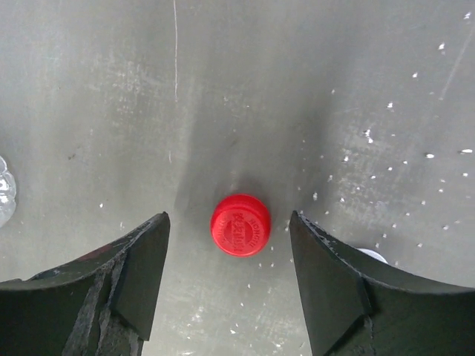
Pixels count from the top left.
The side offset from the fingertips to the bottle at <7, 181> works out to 13.6 cm to the left.
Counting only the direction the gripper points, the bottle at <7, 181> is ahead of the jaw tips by 3.2 cm.
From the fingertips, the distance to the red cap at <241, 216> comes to 0.7 cm.
